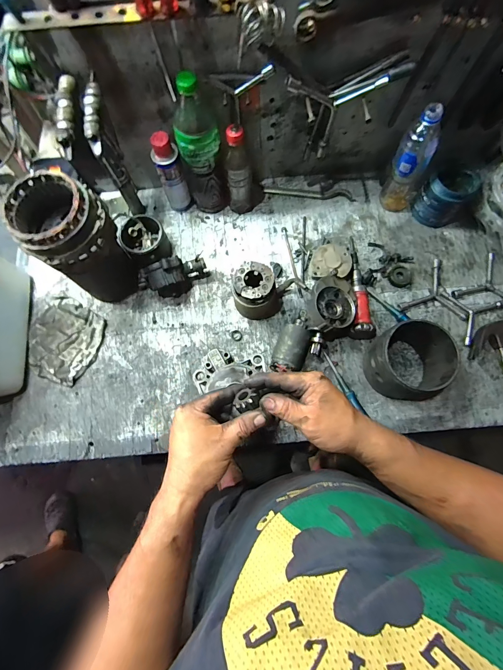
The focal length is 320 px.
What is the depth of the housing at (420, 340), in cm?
56.9
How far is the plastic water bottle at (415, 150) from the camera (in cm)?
62.0
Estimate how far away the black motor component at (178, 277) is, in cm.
64.2
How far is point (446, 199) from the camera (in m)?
0.626
